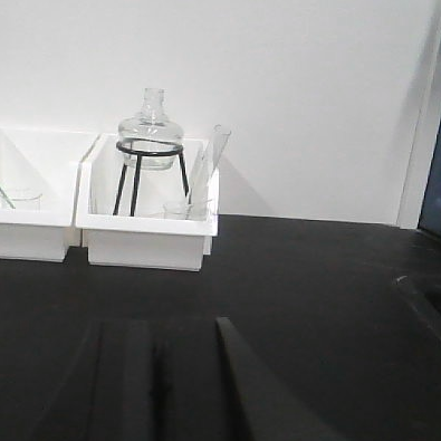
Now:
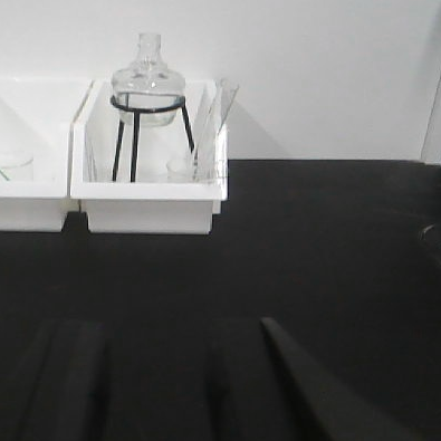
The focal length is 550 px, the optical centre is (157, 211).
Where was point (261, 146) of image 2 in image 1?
[250, 204]
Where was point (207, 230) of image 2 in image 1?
[197, 267]
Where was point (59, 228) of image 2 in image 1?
[61, 258]
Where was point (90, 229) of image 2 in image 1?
[90, 261]
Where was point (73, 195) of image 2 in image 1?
[77, 225]
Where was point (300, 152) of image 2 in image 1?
[286, 211]
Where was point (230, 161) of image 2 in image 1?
[220, 212]
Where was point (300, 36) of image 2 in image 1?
[287, 106]
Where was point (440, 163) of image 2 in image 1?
[414, 228]
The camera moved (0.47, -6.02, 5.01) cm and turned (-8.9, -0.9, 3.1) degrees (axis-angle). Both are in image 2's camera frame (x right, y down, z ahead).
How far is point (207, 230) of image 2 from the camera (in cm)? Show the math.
Same point in image 1: (197, 267)
Lens distortion: small
Corrected for the turn = (197, 267) rotated by (8.9, 0.9, -3.1) degrees = (206, 179)
Shift in y = 179 − 230 = -51 px
Pixels from centre = 179 − 211 = -32 px
Depth = (focal length × move down − pixels from centre × move ahead) / shift = (550 × (-6.02) − (-32) × 5.01) / (-51) = (-3311 − (-160.32)) / (-51) = -3150.68 / (-51) = 61.8 cm
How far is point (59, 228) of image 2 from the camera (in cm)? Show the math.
Same point in image 1: (61, 258)
Lens distortion: small
Corrected for the turn = (61, 258) rotated by (8.9, 0.9, -3.1) degrees = (70, 177)
Shift in y = 177 − 228 = -51 px
Pixels from centre = 177 − 211 = -34 px
Depth = (focal length × move down − pixels from centre × move ahead) / shift = (550 × (-6.02) − (-34) × 5.01) / (-51) = (-3311 − (-170.34)) / (-51) = -3140.66 / (-51) = 61.6 cm
